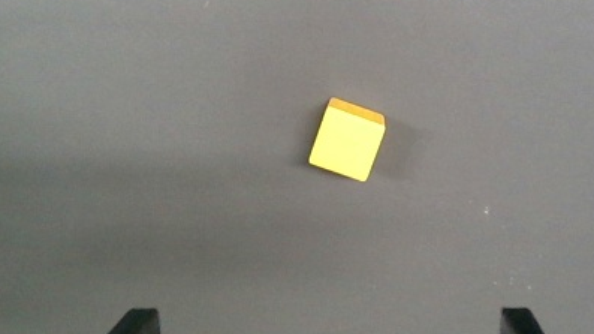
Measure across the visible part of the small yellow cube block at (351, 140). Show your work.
Real size ~ 5.1 cm
Edges: (318, 129), (378, 150)
Apparent size = sqrt((378 - 318)**2 + (150 - 129)**2) = 64 px
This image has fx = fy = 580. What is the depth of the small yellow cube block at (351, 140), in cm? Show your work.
Depth = focal length * real size / apparent size = 580 * 5.1 / 64 = 46.2 cm
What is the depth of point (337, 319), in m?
0.56
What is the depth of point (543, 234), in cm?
54.0
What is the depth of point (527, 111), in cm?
51.8
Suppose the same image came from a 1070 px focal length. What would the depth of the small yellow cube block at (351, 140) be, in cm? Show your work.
Depth = focal length * real size / apparent size = 1070 * 5.1 / 64 = 85.3 cm
